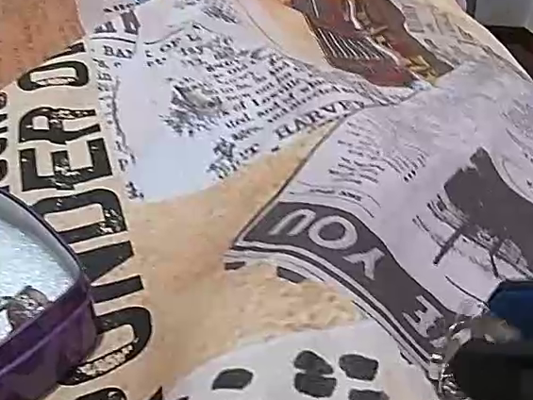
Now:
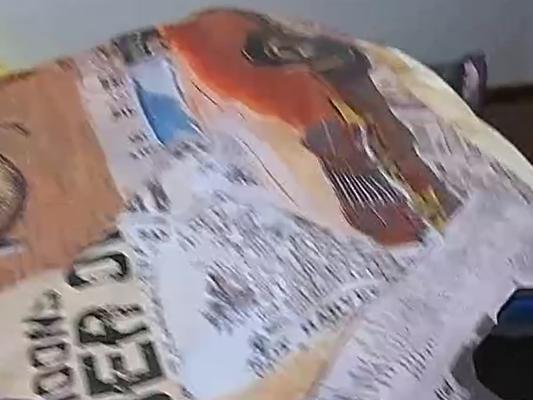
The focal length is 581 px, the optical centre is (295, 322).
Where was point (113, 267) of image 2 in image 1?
[70, 74]
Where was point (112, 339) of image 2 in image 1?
[59, 137]
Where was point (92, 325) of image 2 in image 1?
[39, 123]
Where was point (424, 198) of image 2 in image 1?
[413, 61]
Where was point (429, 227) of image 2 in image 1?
[419, 79]
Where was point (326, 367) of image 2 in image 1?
[302, 164]
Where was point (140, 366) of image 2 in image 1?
[86, 164]
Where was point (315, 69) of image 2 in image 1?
out of view
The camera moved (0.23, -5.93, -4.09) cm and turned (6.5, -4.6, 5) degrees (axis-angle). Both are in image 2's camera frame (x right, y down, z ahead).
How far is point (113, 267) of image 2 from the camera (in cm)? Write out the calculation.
In image 1: (70, 74)
Lens distortion: too large to triangulate
Depth ≈ 34.5 cm
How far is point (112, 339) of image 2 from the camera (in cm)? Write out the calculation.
In image 1: (59, 137)
Lens distortion: too large to triangulate
Depth ≈ 30.8 cm
